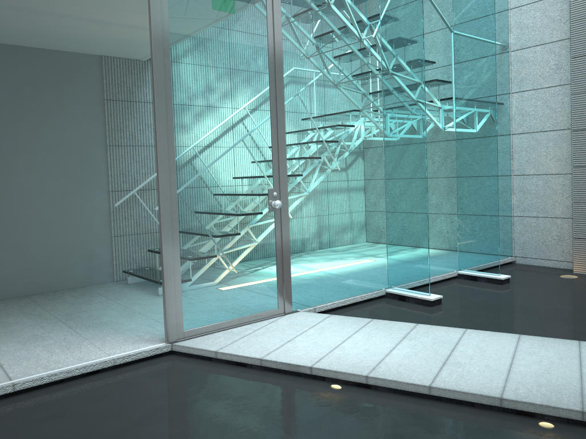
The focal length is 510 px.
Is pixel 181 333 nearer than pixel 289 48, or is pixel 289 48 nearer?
pixel 181 333

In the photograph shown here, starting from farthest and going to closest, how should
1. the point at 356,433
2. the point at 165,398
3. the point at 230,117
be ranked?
the point at 230,117 > the point at 165,398 > the point at 356,433

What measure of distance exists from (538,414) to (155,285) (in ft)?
10.5

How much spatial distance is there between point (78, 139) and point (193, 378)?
8.96 ft

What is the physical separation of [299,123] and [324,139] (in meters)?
0.24

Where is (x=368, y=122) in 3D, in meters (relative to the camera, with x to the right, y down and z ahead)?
(0.55, -0.58, 3.70)

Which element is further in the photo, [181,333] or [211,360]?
[181,333]

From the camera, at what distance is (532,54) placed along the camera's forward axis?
4786mm

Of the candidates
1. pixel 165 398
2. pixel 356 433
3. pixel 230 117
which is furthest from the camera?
pixel 230 117

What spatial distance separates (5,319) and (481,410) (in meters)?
2.98

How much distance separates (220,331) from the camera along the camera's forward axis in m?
2.92

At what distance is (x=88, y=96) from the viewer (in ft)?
14.4

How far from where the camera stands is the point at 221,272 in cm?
294

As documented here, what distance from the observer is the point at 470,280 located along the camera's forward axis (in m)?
4.30

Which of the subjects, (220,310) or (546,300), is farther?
(546,300)

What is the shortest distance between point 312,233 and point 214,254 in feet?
2.43

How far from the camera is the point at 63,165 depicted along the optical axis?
4.25 m

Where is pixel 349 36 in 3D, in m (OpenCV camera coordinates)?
(0.40, -1.17, 3.57)

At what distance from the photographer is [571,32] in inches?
171

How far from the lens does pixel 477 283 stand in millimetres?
4193

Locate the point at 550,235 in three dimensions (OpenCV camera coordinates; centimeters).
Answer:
(241, 31, 475)

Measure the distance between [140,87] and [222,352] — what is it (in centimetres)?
296

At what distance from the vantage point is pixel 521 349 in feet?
8.00
